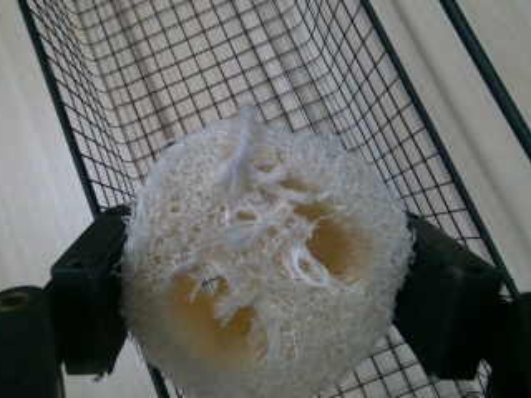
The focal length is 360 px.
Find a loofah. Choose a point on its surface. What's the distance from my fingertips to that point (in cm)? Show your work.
Where the fingertips would meet: pixel (248, 219), depth ≈ 11.2 cm
Loofah: pixel (267, 246), depth ≈ 6.1 cm
Ahead = object depth − fingertip depth = 6.1 − 11.2 = -5.1 cm
Right of the fingertips ≈ -0.1 cm
Down from the fingertips ≈ 0.1 cm
Straight-line distance = √(ahead² + right² + down²) = √((-5.1)² + (-0.1)² + 0.1²) = 5.1 cm
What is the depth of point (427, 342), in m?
0.069
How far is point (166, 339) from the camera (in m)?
0.065
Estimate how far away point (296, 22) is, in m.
0.241
